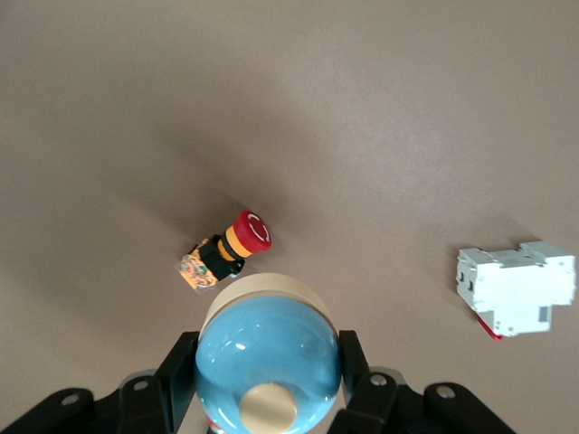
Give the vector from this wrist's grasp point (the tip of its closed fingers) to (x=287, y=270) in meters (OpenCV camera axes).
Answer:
(0.007, -0.012, 0.154)

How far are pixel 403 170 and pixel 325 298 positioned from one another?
0.440 feet

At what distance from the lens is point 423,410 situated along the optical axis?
10.3 centimetres

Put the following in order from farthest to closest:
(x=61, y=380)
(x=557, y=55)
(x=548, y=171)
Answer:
(x=61, y=380) > (x=548, y=171) > (x=557, y=55)

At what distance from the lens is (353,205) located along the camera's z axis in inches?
11.77

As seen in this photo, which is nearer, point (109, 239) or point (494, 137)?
point (494, 137)

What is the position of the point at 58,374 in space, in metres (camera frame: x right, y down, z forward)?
(-0.242, 0.162, 0.359)

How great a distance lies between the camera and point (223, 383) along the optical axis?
123 mm

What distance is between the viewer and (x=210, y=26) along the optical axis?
10.44 inches

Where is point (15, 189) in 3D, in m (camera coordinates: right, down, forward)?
(-0.244, -0.026, 0.306)

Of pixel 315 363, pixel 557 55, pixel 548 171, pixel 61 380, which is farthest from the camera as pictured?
pixel 61 380

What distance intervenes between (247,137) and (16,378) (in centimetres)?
35.1

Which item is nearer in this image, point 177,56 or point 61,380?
point 177,56

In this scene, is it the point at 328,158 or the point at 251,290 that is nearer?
the point at 251,290

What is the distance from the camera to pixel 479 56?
0.866 feet

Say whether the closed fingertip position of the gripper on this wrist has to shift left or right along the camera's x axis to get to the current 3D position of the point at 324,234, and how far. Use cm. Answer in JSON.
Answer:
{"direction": "right", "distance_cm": 3.9}

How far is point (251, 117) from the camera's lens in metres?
0.28

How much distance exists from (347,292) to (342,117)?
0.506ft

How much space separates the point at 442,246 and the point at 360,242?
72 mm

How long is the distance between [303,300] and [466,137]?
218mm

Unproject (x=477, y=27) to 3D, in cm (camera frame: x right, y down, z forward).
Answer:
(13.9, -14.3, 25.9)

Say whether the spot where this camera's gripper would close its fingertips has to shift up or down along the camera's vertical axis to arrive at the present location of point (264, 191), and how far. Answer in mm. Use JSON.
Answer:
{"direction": "up", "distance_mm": 83}

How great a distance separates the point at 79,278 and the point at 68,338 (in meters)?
0.07

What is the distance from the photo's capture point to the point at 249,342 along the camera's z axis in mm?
124

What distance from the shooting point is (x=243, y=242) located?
0.28 m

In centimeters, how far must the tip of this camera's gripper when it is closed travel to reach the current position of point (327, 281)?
16.1

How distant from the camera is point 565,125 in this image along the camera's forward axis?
275mm
